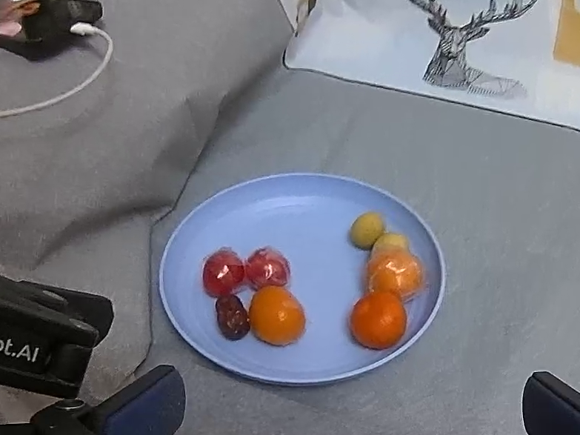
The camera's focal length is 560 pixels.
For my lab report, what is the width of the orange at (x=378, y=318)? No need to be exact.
4 cm

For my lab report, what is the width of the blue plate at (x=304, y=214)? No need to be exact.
20 cm

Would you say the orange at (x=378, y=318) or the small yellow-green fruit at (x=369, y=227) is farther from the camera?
The small yellow-green fruit is farther.

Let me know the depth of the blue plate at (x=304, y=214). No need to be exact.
Around 45 cm.

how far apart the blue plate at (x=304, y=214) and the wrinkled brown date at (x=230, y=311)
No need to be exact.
The distance is about 12 cm.

